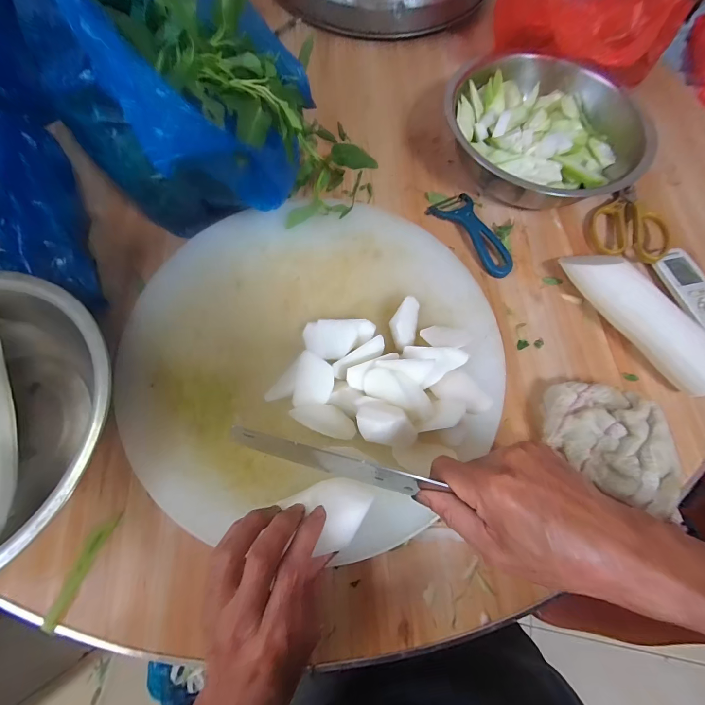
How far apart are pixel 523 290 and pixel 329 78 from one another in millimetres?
484

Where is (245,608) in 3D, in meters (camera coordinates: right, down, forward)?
(-0.070, 0.166, 0.217)

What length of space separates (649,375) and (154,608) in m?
0.59

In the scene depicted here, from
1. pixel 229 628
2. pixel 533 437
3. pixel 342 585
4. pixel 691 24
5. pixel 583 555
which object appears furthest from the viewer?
pixel 691 24

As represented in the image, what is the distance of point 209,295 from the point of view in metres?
0.40

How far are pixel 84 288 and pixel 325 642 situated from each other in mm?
448

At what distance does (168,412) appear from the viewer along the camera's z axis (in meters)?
0.35

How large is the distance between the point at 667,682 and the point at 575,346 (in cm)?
77.2

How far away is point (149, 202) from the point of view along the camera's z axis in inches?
15.09

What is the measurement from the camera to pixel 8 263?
0.35m

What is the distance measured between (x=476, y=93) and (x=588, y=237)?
264 mm

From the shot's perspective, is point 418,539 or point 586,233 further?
point 586,233

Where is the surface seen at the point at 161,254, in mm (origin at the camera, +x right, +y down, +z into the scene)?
(-258, -132, 449)

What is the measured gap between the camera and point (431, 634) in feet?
1.02

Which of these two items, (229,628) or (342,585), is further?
(342,585)

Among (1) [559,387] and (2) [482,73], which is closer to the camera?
(1) [559,387]

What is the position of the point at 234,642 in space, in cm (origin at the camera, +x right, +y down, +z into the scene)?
(-7.6, 18.8, 21.6)

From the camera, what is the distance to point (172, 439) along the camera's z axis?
33.7 centimetres

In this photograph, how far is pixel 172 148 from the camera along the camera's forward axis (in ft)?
0.82

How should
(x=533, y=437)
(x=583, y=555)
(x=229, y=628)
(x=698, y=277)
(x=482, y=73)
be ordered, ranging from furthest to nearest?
(x=482, y=73)
(x=698, y=277)
(x=533, y=437)
(x=229, y=628)
(x=583, y=555)

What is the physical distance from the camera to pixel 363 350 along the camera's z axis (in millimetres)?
348

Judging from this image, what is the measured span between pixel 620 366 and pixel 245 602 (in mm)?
468

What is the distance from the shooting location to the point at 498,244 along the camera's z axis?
1.467ft
